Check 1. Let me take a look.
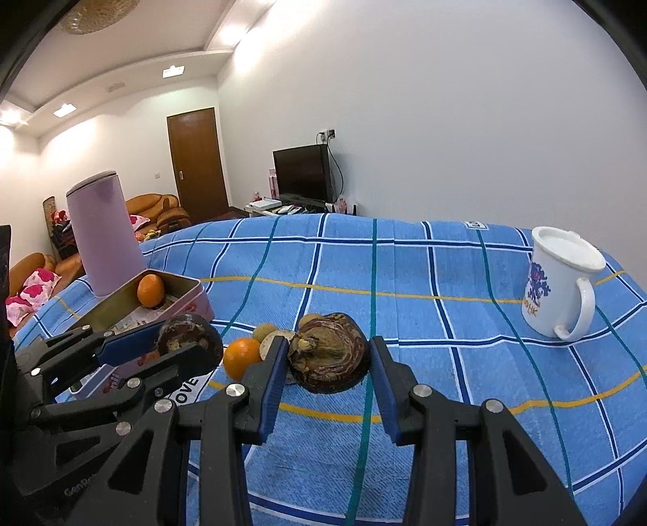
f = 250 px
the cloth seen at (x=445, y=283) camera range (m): 0.28
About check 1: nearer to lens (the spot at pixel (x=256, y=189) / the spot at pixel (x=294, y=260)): spot at pixel (x=294, y=260)
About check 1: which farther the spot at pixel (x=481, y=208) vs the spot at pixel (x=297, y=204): spot at pixel (x=297, y=204)
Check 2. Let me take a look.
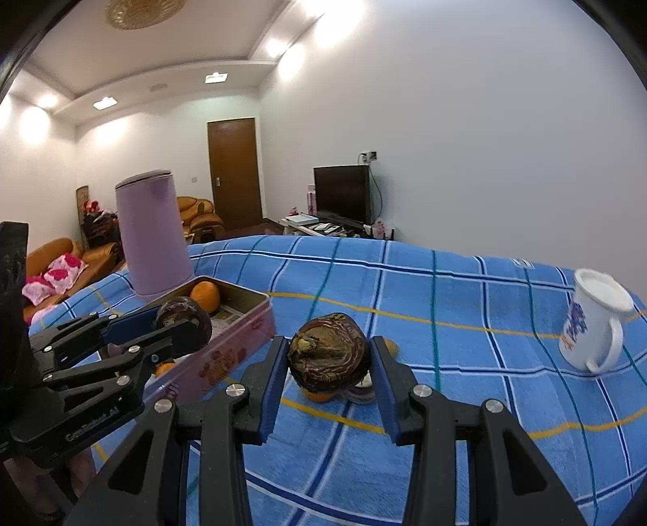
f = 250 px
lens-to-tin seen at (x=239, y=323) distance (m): 0.24
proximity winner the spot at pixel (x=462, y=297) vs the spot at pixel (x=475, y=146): spot at pixel (x=462, y=297)
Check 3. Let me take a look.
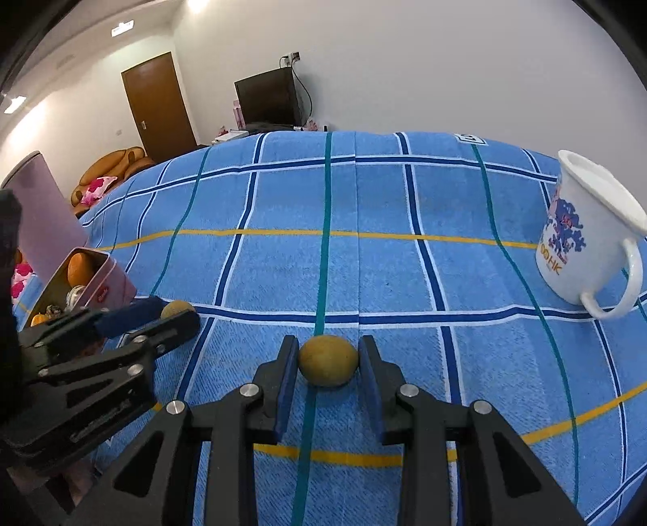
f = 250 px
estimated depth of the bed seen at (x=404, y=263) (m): 0.17
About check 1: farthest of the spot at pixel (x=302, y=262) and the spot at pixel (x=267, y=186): spot at pixel (x=267, y=186)
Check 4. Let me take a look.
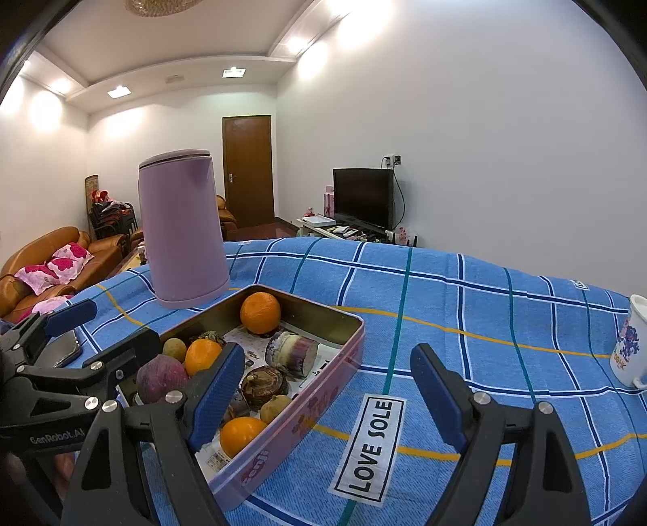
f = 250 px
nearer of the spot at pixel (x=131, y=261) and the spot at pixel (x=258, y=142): spot at pixel (x=131, y=261)
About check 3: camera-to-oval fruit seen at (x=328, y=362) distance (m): 0.11
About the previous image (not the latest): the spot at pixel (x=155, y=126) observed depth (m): 2.67
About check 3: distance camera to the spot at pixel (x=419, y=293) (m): 0.15
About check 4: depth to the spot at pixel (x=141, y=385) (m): 0.14
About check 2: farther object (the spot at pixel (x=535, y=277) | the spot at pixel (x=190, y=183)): spot at pixel (x=190, y=183)
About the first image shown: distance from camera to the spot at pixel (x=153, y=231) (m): 2.69
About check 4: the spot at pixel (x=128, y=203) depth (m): 2.91
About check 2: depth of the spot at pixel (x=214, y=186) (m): 3.79
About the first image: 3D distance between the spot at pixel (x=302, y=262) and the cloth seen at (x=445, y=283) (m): 0.19
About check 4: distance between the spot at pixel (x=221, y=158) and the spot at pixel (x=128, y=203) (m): 1.76
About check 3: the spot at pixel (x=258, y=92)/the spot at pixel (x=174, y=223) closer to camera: spot at pixel (x=174, y=223)
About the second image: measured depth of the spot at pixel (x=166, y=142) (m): 3.09
